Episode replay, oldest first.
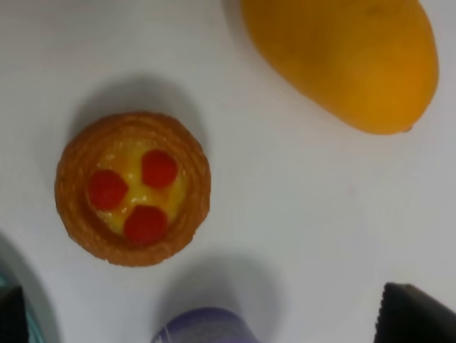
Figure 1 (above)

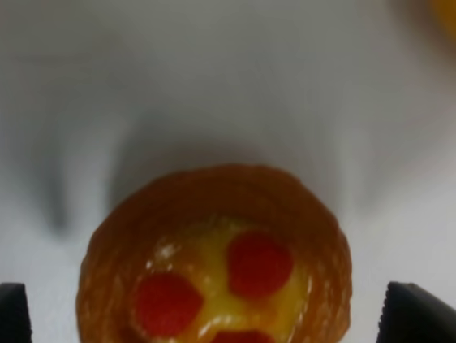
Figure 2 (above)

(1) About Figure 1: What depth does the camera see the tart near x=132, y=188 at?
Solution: 0.217 m
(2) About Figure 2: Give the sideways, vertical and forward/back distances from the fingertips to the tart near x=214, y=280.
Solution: 0.000 m to the right, 0.011 m up, 0.001 m forward
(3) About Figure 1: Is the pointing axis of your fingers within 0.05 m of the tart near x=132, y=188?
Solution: yes
